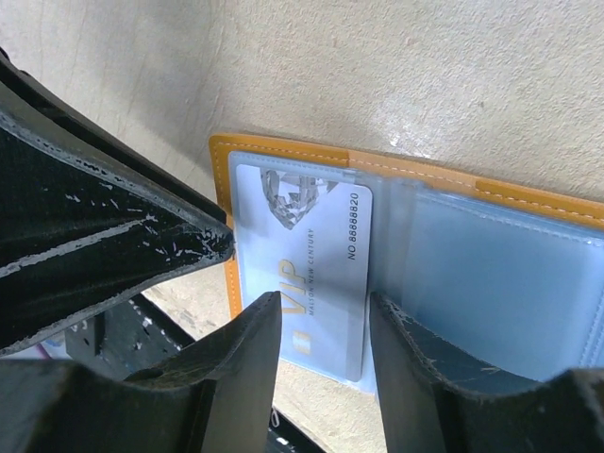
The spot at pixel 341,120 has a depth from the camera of 134 mm.
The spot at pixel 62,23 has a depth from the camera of 202 mm.
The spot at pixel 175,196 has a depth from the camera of 133 mm.
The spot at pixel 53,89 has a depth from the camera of 228 mm.
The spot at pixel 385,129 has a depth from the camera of 126 mm.
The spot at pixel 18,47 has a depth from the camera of 233 mm.
